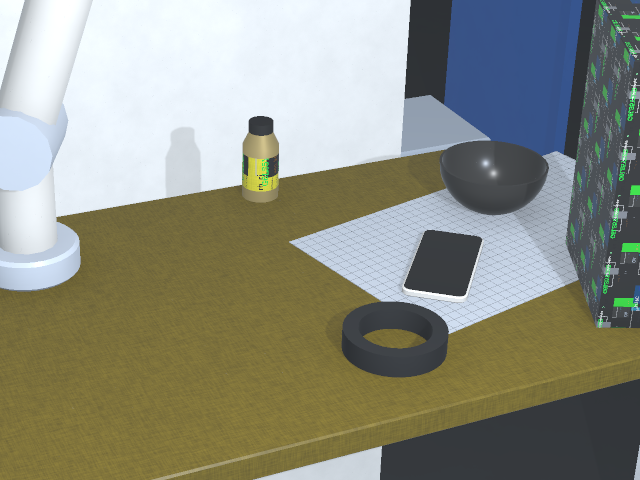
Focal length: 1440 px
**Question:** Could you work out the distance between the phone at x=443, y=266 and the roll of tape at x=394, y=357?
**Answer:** 0.23 m

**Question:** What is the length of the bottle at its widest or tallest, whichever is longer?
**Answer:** 0.11 m

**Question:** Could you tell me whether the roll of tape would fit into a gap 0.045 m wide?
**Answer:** no

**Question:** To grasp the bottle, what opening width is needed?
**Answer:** 0.04 m

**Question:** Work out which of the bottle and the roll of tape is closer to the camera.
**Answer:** the roll of tape

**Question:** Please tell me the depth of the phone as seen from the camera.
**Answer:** 1.61 m

